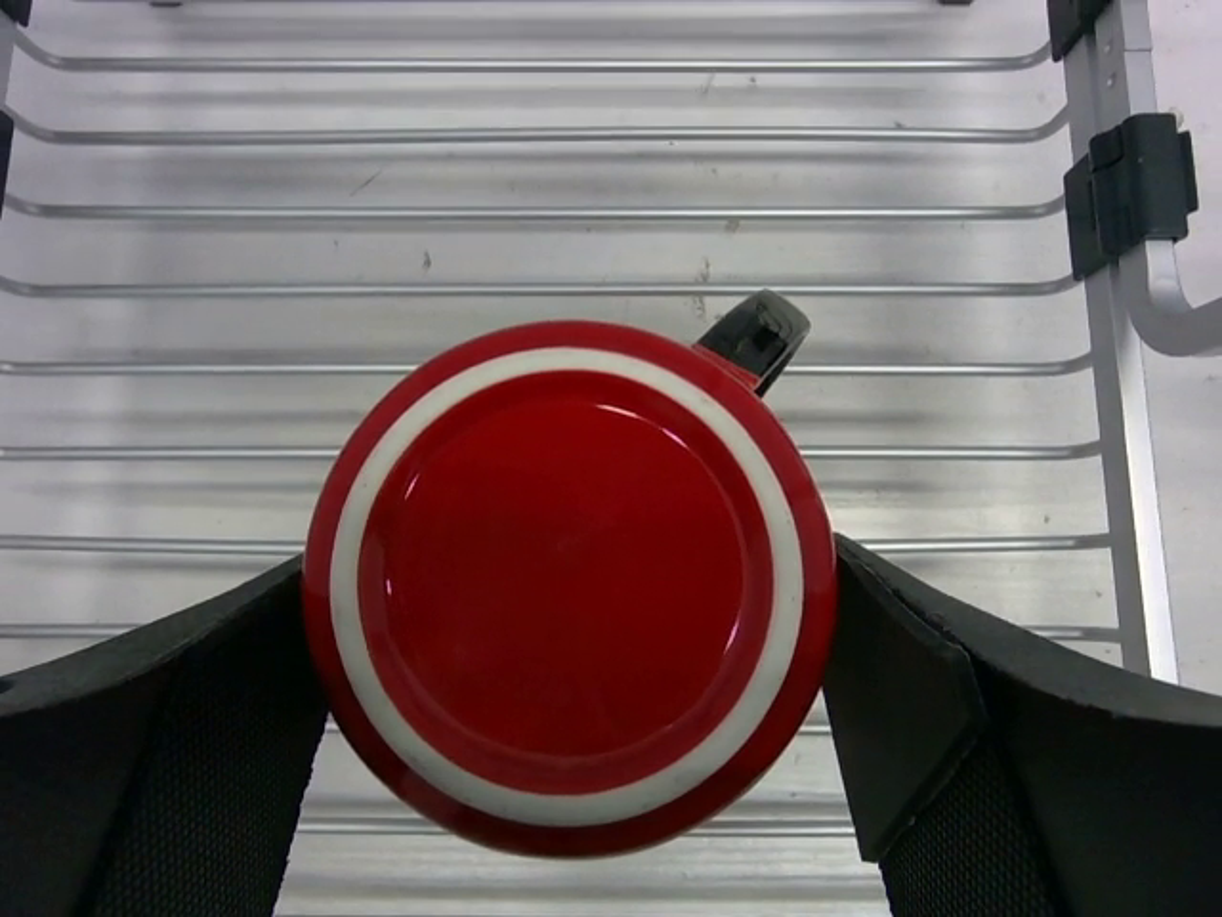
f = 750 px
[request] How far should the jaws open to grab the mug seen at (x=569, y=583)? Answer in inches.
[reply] Approx. 3.1 inches
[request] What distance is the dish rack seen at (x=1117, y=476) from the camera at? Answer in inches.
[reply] Approx. 7.0 inches
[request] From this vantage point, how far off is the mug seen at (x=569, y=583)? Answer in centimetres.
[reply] Approx. 11.1 centimetres
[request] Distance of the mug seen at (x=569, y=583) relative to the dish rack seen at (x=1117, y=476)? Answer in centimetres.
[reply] Approx. 14.3 centimetres
